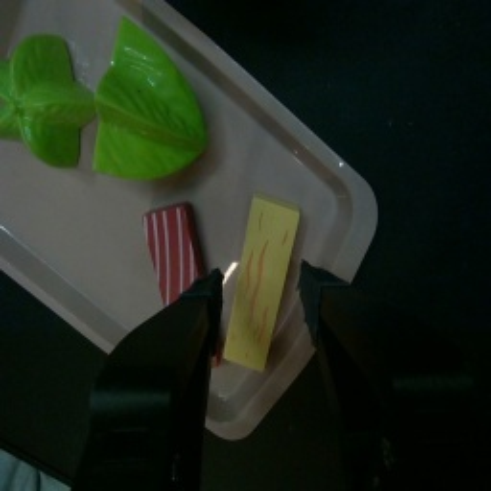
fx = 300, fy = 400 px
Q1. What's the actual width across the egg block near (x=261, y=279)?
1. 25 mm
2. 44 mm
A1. 1.

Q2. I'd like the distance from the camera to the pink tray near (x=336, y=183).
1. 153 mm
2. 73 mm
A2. 1.

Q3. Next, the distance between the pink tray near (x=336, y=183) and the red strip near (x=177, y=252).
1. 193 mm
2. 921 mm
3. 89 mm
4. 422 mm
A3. 3.

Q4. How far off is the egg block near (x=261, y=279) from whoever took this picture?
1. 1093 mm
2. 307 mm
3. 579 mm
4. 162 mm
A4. 4.

